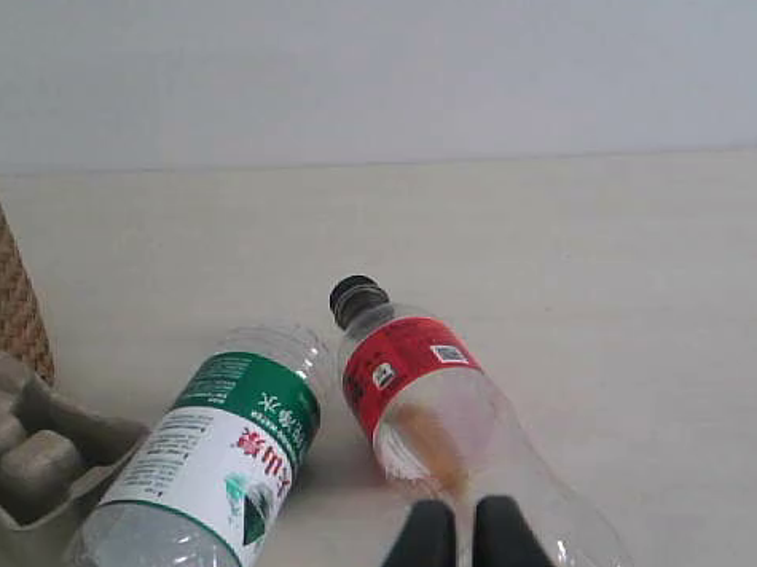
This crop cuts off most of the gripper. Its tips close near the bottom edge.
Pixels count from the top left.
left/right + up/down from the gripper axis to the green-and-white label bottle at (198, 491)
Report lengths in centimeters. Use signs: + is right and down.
(-9.9, 8.4)
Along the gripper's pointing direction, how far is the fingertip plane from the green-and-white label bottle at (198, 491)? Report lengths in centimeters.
16.0
